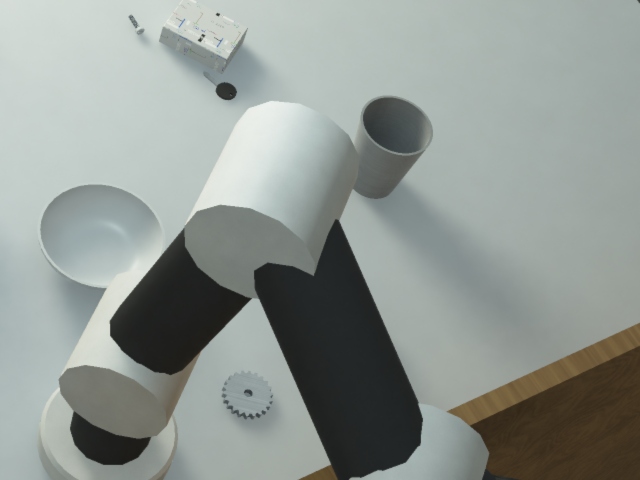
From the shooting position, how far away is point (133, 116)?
5.940ft

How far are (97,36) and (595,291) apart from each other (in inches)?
27.12

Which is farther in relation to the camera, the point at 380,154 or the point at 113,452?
the point at 380,154

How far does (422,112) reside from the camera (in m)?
1.798

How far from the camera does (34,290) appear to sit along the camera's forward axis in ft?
5.365

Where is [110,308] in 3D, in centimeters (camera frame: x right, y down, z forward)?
(-19.2, 6.3, 138.6)

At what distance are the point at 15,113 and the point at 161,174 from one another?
7.25 inches

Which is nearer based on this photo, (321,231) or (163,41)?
(321,231)

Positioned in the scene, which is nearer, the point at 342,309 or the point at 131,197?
the point at 342,309

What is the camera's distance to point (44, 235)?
1.653 metres

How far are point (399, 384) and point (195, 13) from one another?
0.865 meters

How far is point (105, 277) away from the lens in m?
1.665

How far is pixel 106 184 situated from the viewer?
5.559ft

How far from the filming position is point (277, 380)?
5.429 feet

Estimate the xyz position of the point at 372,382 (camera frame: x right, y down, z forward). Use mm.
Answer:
(40, 108, 1142)

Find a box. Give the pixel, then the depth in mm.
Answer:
[203,35], 1877 mm

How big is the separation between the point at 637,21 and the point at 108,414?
1115mm

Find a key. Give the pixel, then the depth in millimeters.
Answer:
[222,88], 1871 millimeters

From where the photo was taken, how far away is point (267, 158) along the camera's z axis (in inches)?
44.94
